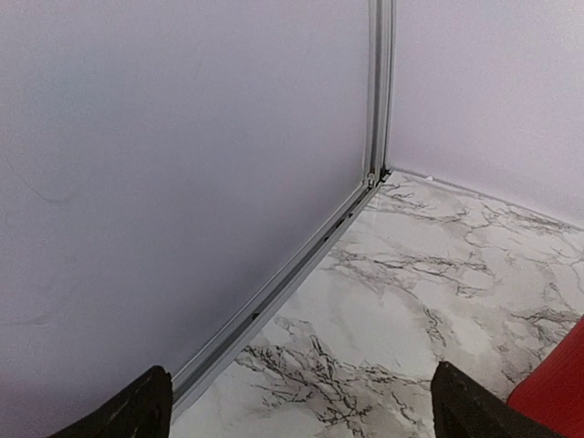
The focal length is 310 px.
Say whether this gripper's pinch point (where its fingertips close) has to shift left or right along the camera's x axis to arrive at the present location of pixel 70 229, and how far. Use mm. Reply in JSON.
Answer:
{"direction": "left", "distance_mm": 134}

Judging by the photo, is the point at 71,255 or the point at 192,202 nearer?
the point at 71,255

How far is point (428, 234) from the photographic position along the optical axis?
1.106ft

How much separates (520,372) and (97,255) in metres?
0.327

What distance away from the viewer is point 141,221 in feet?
0.629

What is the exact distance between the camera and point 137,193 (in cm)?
18.3

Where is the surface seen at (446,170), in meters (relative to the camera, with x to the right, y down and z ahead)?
(0.242, -0.089, 0.457)

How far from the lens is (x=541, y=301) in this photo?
240mm

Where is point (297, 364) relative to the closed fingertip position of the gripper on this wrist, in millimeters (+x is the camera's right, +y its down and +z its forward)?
(-1, 54, 128)

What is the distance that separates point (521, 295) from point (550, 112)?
266mm

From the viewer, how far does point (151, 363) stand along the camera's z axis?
0.745 ft

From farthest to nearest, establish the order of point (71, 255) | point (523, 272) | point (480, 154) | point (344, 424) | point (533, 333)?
point (480, 154), point (523, 272), point (533, 333), point (344, 424), point (71, 255)

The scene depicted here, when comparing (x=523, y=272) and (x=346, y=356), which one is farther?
(x=523, y=272)

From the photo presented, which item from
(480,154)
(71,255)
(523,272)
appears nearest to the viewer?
(71,255)

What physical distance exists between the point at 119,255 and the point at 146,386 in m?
0.131

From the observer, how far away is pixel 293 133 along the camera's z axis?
0.311 meters

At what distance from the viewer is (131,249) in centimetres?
19.0

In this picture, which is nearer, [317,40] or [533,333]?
[533,333]

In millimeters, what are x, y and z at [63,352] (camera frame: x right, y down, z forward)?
(-157, 86, 154)

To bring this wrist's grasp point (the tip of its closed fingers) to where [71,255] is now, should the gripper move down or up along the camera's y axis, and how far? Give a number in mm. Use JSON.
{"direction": "up", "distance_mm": 34}

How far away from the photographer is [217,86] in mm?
211

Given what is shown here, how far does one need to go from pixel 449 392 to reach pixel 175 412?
0.642 ft

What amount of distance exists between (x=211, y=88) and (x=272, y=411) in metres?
0.237

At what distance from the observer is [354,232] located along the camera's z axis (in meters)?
0.348

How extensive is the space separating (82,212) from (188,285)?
0.117 metres

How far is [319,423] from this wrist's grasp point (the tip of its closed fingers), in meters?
0.122

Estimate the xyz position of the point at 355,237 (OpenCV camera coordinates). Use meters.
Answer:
(0.065, 0.014, 0.340)
